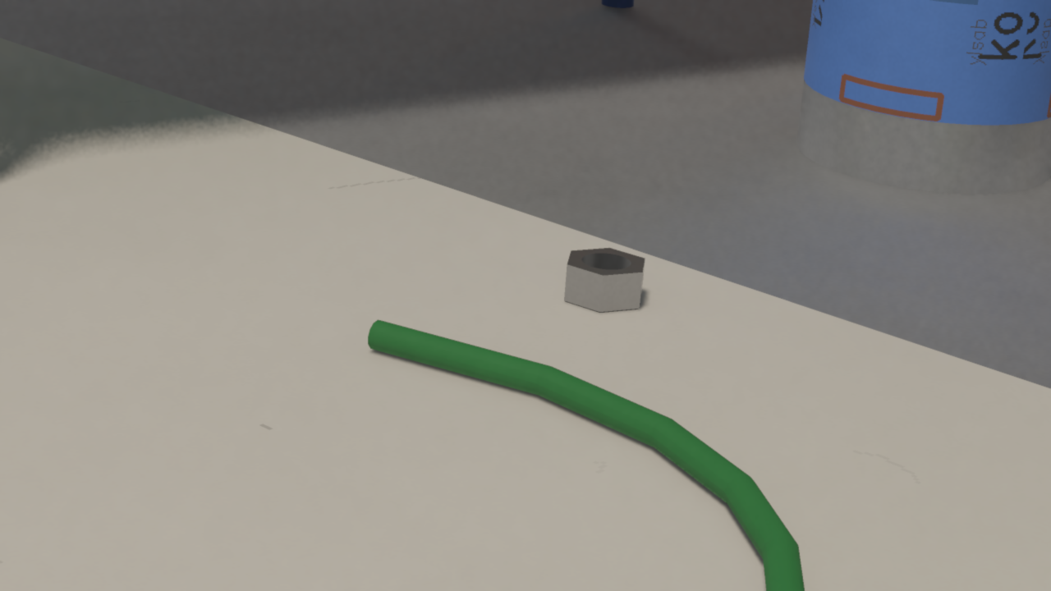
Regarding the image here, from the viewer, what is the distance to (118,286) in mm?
332

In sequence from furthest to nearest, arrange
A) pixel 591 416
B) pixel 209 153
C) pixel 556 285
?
pixel 209 153, pixel 556 285, pixel 591 416

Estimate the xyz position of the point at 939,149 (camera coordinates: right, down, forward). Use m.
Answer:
(0.086, -0.030, 0.416)

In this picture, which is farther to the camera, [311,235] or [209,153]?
[209,153]

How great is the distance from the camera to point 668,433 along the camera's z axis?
28.1cm

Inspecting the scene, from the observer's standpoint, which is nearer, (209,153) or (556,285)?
(556,285)

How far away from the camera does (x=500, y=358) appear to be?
0.30 m

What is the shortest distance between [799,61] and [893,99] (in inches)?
4.35

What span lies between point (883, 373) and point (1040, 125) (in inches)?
4.92

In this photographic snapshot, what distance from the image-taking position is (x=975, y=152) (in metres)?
0.42

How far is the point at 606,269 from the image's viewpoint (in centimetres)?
33.6

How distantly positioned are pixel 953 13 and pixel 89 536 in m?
0.23

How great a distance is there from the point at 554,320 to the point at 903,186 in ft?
0.39

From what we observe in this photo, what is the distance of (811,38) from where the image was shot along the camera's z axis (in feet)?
1.43

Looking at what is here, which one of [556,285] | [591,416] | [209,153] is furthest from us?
[209,153]

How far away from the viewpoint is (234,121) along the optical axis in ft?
1.41

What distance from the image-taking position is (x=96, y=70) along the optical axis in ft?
1.52

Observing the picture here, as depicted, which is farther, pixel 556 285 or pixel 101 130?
pixel 101 130

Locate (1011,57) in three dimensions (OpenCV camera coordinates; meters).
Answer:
(0.100, -0.049, 0.411)

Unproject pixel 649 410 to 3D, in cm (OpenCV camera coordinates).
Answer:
(1.8, 1.7, 28.6)

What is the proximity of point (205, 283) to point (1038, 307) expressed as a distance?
146 millimetres

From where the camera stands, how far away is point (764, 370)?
1.039ft

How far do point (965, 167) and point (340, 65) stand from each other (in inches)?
6.13
